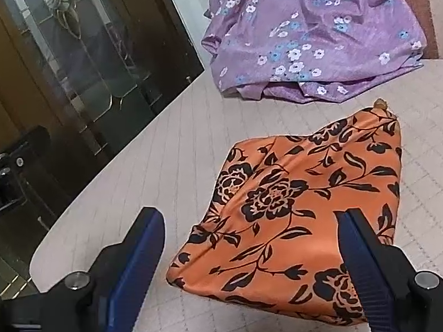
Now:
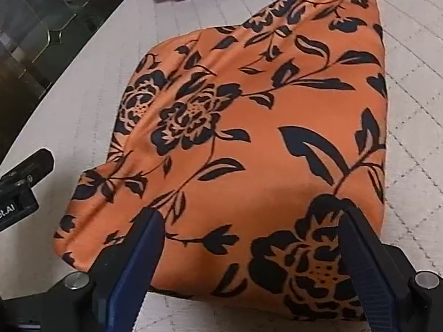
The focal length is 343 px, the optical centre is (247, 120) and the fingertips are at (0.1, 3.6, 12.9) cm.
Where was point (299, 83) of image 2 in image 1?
[346, 185]
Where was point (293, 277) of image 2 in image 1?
[339, 292]
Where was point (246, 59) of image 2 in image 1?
[310, 164]
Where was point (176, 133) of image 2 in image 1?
[260, 208]
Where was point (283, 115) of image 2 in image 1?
[336, 204]
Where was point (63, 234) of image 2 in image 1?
[179, 264]
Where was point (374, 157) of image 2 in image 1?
[388, 232]
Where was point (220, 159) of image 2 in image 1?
[295, 227]
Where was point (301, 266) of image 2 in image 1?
[343, 286]
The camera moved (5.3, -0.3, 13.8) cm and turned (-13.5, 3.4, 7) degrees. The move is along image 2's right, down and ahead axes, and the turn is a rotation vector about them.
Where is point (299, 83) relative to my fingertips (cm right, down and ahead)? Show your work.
In image 1: (346, 185)
Lens distortion: too large to triangulate
Depth by eye ≈ 22.4 cm
Right of the camera = (x - centre x) × depth / focal length = (299 - 247) × 22.4 / 343 = 3.4 cm
Down from the camera = (y - centre y) × depth / focal length = (83 - 120) × 22.4 / 343 = -2.4 cm
From the fingertips = (right, down, depth) - fingertips = (3.4, -2.4, 22.4) - (0.1, 3.6, 12.9) = (3.3, -6.0, 9.5) cm
Between the fingers? no
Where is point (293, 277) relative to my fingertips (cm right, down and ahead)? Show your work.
In image 1: (339, 292)
Lens distortion: too large to triangulate
Depth by eye ≈ 15.1 cm
Right of the camera ≈ 2.2 cm
Down from the camera ≈ 7.5 cm
From the fingertips = (right, down, depth) - fingertips = (2.2, 7.5, 15.1) - (0.1, 3.6, 12.9) = (2.1, 3.9, 2.2) cm
Between the fingers? no
